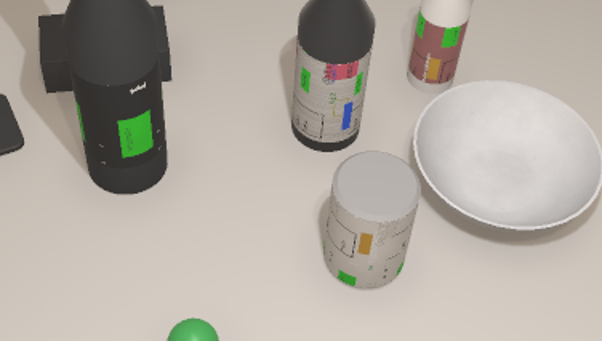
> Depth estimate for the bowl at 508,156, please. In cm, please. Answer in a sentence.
The distance from the camera to the bowl at 508,156 is 97.6 cm.
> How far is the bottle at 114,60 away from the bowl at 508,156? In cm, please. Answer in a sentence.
The direct distance between the bottle at 114,60 and the bowl at 508,156 works out to 41.0 cm.
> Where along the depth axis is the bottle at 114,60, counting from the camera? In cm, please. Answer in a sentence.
In camera coordinates, the bottle at 114,60 has a depth of 78.6 cm.
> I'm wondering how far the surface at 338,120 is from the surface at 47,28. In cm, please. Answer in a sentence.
The surface at 338,120 lies at a distance from the surface at 47,28 of about 31.3 cm.
